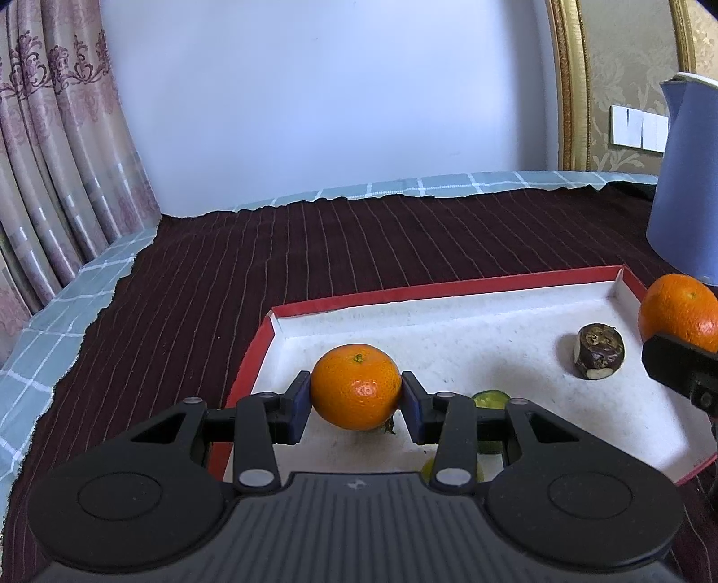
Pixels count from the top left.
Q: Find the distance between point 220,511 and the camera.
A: It's about 49 millimeters away.
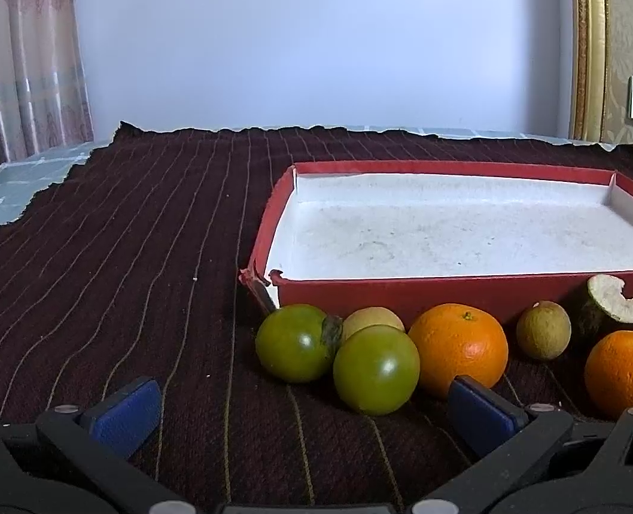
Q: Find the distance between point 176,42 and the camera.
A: It's about 968 millimeters away.
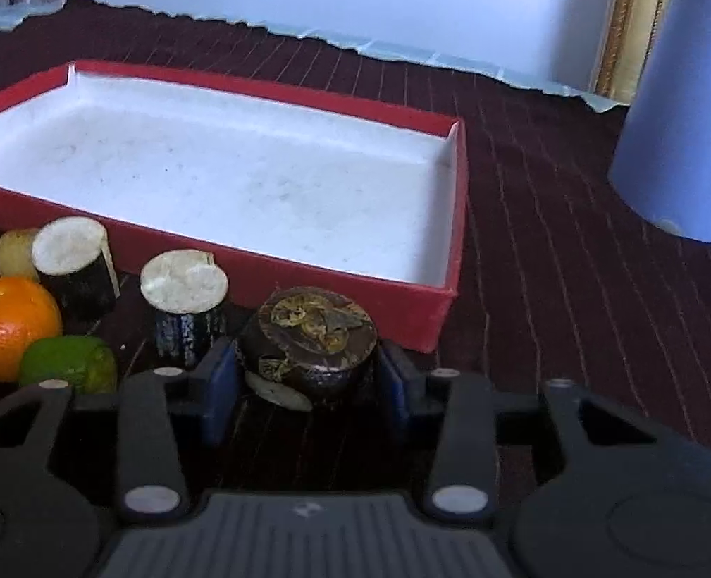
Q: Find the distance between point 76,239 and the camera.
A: It's about 188 millimeters away.
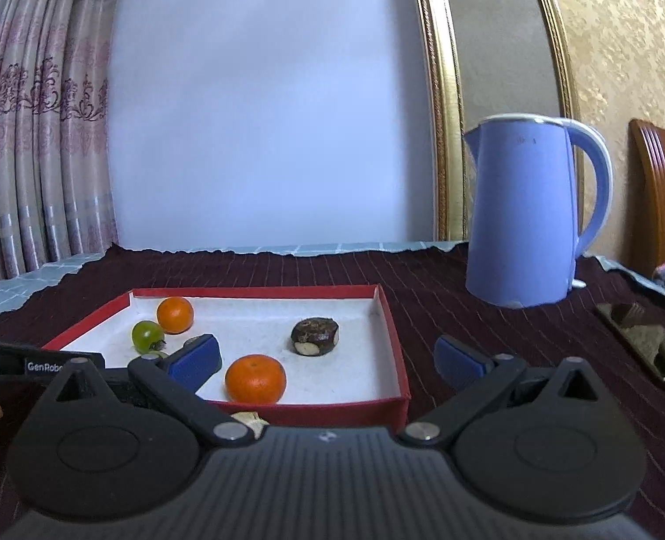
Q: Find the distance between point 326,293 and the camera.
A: It's about 353 millimeters away.
